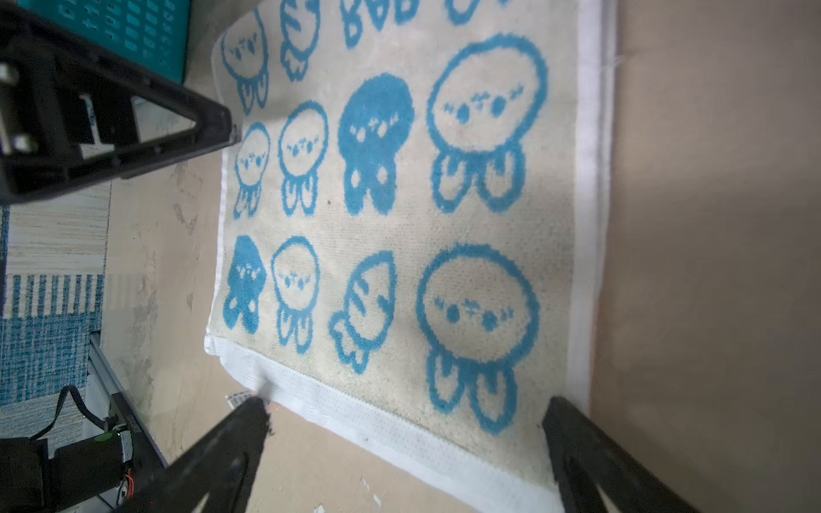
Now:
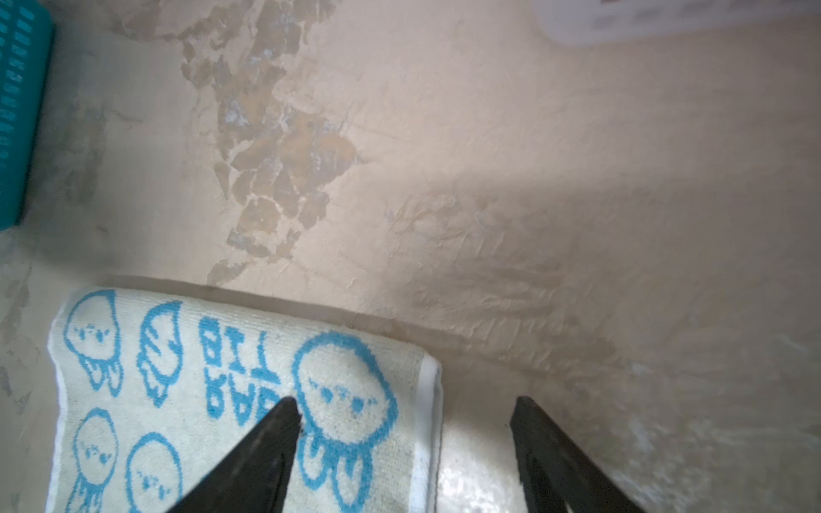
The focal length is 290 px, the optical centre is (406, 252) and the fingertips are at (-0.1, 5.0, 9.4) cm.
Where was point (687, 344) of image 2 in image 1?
out of view
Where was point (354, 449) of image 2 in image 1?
[501, 150]
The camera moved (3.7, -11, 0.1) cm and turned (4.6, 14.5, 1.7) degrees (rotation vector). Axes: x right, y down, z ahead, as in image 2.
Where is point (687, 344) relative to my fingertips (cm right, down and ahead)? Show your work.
Match in image 1: out of view, so can't triangulate
Estimated depth ≈ 9.1 cm
Right of the camera ≈ 8.9 cm
Down from the camera ≈ 2.7 cm
Offset = (right, down, depth) - fingertips = (8.9, 2.7, 9.1) - (-0.1, 5.0, 9.4) = (9.0, -2.3, -0.3) cm
Between the fingers? no
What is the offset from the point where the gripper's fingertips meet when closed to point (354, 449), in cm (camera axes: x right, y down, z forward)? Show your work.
Match in image 1: (501, 150)
Lens distortion: small
Corrected for the turn = (501, 150) rotated by (-4.6, -14.5, -1.7) degrees = (421, 178)
Parallax in y = 178 - 449 = -271 px
Pixels from centre = 178 - 252 = -74 px
Depth = (focal length · move down - pixels from centre · move ahead) / parallax = (290 · (-11) - (-74) · 0.1) / (-271) = (-3190 - (-7.4)) / (-271) = -3182.6 / (-271) = 11.7 cm
Right of the camera ≈ -2.1 cm
Down from the camera ≈ 7.5 cm
Offset = (right, down, depth) - fingertips = (-2.1, 7.5, 11.7) - (-0.1, 5.0, 9.4) = (-2.0, 2.5, 2.3) cm
Between the fingers? no
